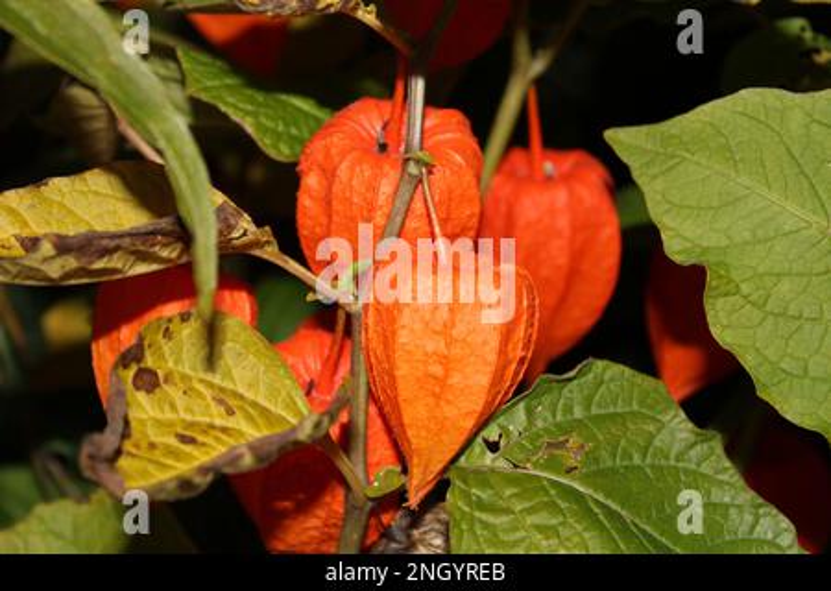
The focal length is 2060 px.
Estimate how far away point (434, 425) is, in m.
0.524
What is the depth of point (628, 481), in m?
0.542
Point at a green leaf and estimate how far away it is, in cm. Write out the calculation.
Pixel: (604, 477)
Opposite edges: (457, 462), (793, 529)
Apparent size = √((793 − 457)² + (529 − 462)²) = 343 px
True size ≈ 9.1 cm
Depth = focal length × true size ÷ apparent size = 2060 × 9.1 ÷ 343 = 54.7 cm
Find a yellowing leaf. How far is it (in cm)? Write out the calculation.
Pixel: (194, 409)
Opposite edges: (84, 466), (283, 362)
Apparent size = √((283 − 84)² + (466 − 362)²) = 225 px
True size ≈ 5.6 cm
Depth = focal length × true size ÷ apparent size = 2060 × 5.6 ÷ 225 = 51.3 cm
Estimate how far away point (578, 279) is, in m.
0.611
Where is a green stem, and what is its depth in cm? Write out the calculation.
Pixel: (357, 446)
Opposite edges: (355, 553), (359, 283)
Apparent size = √((359 − 355)² + (553 − 283)²) = 270 px
True size ≈ 7.3 cm
Depth = focal length × true size ÷ apparent size = 2060 × 7.3 ÷ 270 = 55.7 cm
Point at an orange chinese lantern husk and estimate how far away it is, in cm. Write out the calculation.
Pixel: (558, 235)
Opposite edges: (532, 87), (573, 342)
Apparent size = √((573 − 532)² + (342 − 87)²) = 258 px
True size ≈ 7.6 cm
Depth = focal length × true size ÷ apparent size = 2060 × 7.6 ÷ 258 = 60.7 cm
